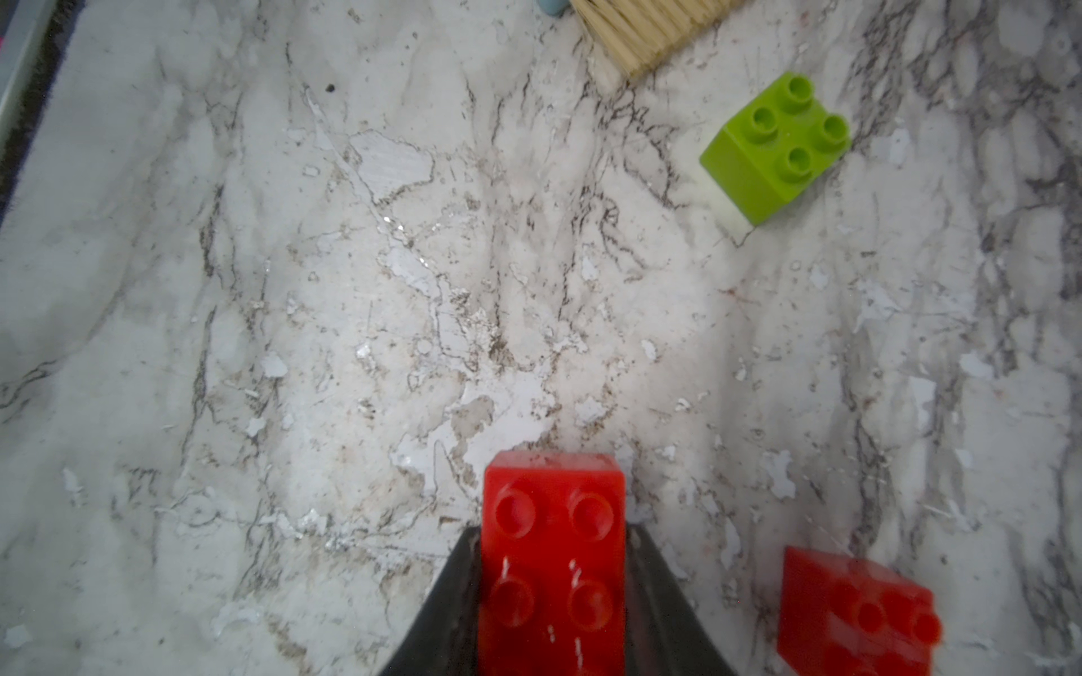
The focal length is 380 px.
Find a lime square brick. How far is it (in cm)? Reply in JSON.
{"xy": [783, 139], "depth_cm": 12.3}
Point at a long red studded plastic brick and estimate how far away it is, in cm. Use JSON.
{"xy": [550, 621], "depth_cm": 7.7}
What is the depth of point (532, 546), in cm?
7.9
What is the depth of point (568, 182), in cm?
13.8
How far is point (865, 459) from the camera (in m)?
0.131
